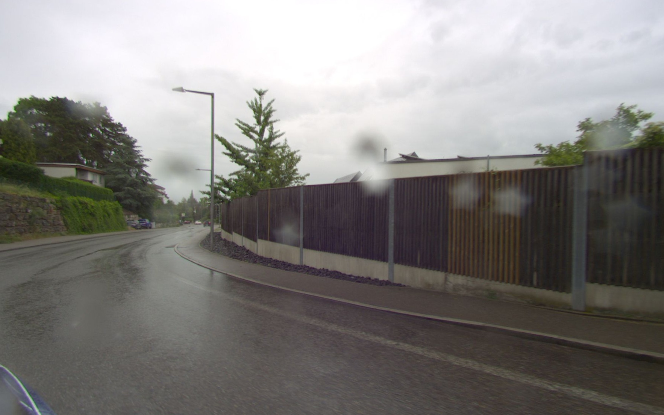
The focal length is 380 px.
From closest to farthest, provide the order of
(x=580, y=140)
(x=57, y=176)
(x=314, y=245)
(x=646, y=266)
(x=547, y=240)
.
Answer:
(x=646, y=266)
(x=547, y=240)
(x=580, y=140)
(x=314, y=245)
(x=57, y=176)

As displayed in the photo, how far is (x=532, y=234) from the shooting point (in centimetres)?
644

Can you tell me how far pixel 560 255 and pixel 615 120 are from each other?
271cm

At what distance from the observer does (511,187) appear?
665 centimetres

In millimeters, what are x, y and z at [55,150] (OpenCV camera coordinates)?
(-49774, -10001, 66702)

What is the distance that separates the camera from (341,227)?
34.3 ft

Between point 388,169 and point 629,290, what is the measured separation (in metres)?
14.0

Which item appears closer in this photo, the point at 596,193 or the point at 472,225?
the point at 596,193

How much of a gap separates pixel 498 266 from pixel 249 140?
2100 cm

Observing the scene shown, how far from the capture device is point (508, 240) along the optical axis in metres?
6.78

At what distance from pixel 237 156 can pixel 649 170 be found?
2191 cm

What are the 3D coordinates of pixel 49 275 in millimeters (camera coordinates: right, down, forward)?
(-8815, 2057, 11532)

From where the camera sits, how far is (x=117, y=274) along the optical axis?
1161 cm

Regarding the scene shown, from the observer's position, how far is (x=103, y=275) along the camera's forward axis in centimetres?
1145

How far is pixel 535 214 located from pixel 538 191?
0.38 meters

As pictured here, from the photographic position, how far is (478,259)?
7.21 m

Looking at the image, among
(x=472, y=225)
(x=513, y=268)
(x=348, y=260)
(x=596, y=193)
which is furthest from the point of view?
(x=348, y=260)

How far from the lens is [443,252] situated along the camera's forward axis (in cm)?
782

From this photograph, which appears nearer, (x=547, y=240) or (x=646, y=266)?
(x=646, y=266)

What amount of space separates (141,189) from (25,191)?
3669 cm

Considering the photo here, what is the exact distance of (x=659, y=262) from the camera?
5.29m

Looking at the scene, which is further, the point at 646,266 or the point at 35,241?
the point at 35,241

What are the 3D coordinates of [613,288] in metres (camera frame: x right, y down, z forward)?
(4.16, 1.16, 5.60)
